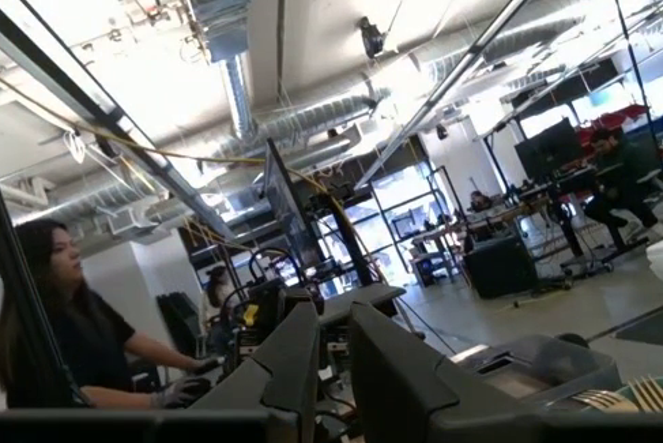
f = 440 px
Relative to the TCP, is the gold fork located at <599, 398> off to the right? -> yes
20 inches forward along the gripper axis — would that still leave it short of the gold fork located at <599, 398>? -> no
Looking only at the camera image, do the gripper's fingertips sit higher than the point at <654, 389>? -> yes
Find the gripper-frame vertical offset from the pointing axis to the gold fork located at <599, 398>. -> down by 8.7 inches
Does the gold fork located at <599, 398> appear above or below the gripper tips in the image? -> below
